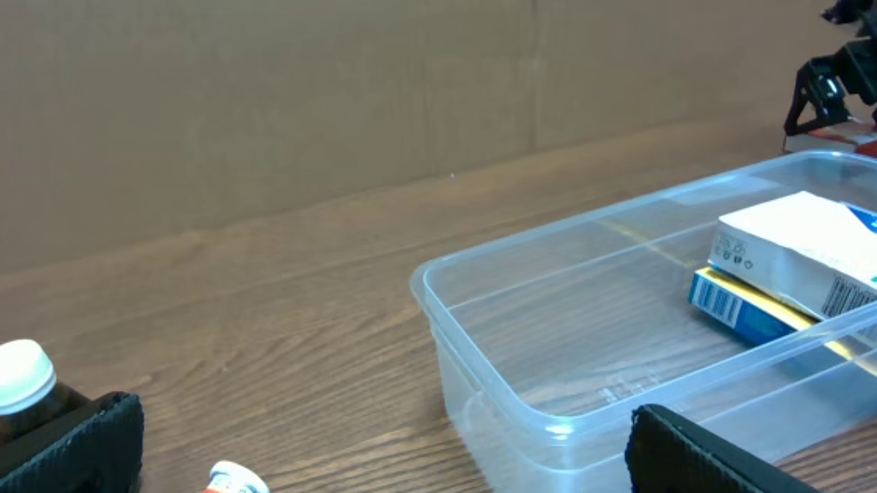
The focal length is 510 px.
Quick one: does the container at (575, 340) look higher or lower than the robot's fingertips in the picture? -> higher
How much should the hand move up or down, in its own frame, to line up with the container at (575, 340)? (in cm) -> 14.3 centimetres down
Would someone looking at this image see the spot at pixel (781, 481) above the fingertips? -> no
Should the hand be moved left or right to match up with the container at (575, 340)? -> right
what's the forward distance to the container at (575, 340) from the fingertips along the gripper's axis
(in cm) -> 21.5 centimetres
